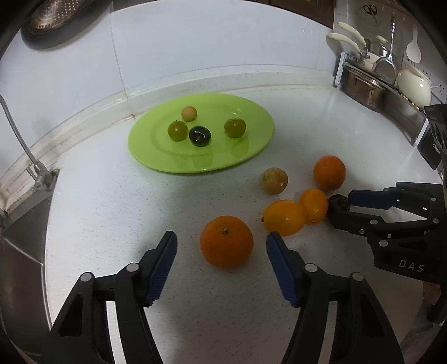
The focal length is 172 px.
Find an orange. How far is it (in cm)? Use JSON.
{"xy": [226, 240], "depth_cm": 11.5}
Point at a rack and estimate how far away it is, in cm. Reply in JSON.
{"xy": [340, 69], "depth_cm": 41.1}
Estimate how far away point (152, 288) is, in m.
0.066
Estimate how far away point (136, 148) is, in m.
0.207
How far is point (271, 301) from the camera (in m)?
0.113
